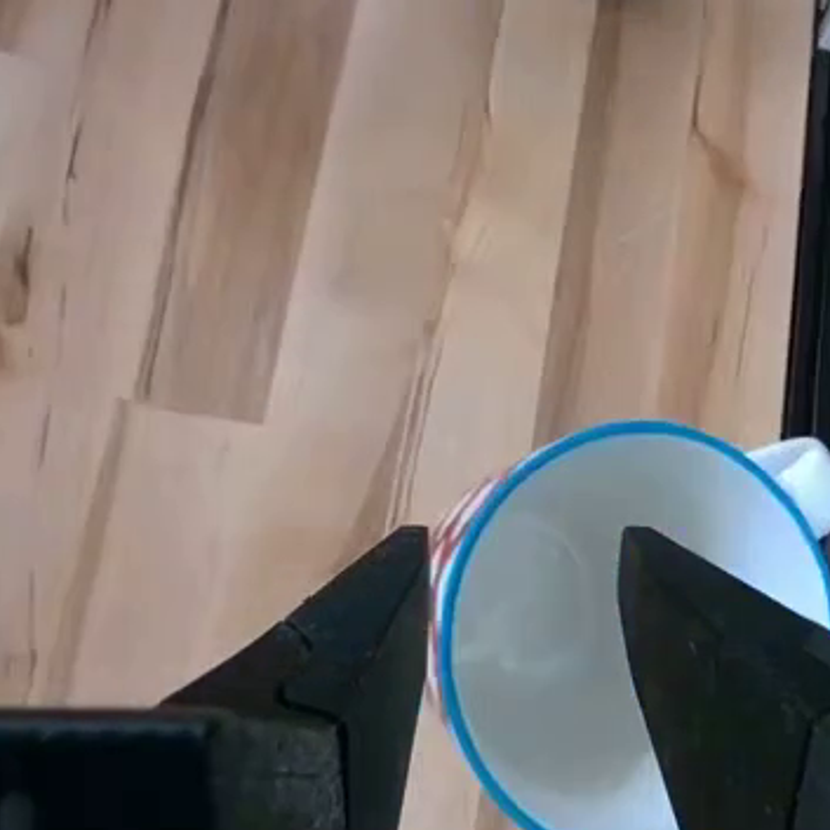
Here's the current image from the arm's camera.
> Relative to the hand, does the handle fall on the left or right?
Right.
